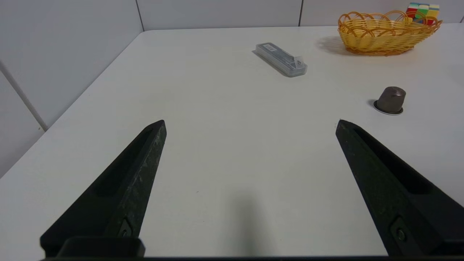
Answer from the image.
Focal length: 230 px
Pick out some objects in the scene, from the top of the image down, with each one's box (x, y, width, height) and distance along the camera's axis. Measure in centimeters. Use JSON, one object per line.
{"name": "yellow wicker basket", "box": [338, 11, 104, 45], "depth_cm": 40.7}
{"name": "clear plastic case", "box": [255, 42, 52, 35], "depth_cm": 38.3}
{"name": "brown coffee capsule", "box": [374, 86, 32, 29], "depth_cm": 29.9}

